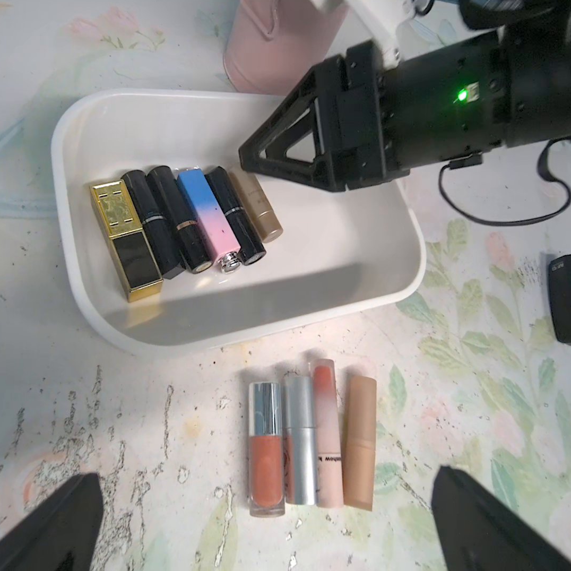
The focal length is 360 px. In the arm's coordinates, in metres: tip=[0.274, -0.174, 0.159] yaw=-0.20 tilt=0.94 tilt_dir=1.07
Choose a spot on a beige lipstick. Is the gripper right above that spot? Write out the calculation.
Beige lipstick: pixel (259, 204)
Spot straight below the gripper: (175, 458)
Gap right in the picture ~ 0.046 m
Gap up in the picture ~ 0.174 m
Picture right, in the arm's axes = (cos(yaw), sin(yaw)) = (cos(-0.20), sin(-0.20)) = (0.980, -0.199)
Picture up, in the arm's axes = (-sin(yaw), cos(yaw)) = (0.199, 0.980)
Move = gap right * picture right + gap up * picture up = 0.046 * (0.980, -0.199) + 0.174 * (0.199, 0.980) = (0.080, 0.161) m
Goal = tip + move = (0.274, -0.174) + (0.080, 0.161) = (0.354, -0.013) m
Length of the move = sqrt(0.080**2 + 0.161**2) = 0.180 m
Lined up (within 0.02 m)? 0.180 >= 0.02, so no
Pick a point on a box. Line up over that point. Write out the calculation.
Box: pixel (154, 95)
Spot straight below the gripper: (175, 458)
Gap right in the picture ~ -0.044 m
Gap up in the picture ~ 0.207 m
Picture right, in the arm's axes = (cos(yaw), sin(yaw)) = (cos(-0.20), sin(-0.20)) = (0.980, -0.199)
Picture up, in the arm's axes = (-sin(yaw), cos(yaw)) = (0.199, 0.980)
Move = gap right * picture right + gap up * picture up = -0.044 * (0.980, -0.199) + 0.207 * (0.199, 0.980) = (-0.002, 0.212) m
Goal = tip + move = (0.274, -0.174) + (-0.002, 0.212) = (0.272, 0.038) m
Length of the move = sqrt((-0.002)**2 + 0.212**2) = 0.212 m
Already lined up (within 0.02 m)? 0.212 >= 0.02, so no
